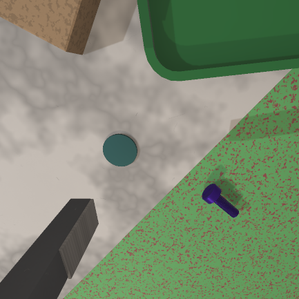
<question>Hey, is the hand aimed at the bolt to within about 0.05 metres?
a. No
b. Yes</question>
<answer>b. Yes</answer>
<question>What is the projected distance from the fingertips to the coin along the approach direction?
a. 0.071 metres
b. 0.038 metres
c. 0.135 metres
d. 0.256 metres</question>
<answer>a. 0.071 metres</answer>
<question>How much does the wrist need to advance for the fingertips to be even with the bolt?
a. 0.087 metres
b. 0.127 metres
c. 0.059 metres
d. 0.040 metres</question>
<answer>c. 0.059 metres</answer>
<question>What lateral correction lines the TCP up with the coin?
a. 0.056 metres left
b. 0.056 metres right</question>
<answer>a. 0.056 metres left</answer>
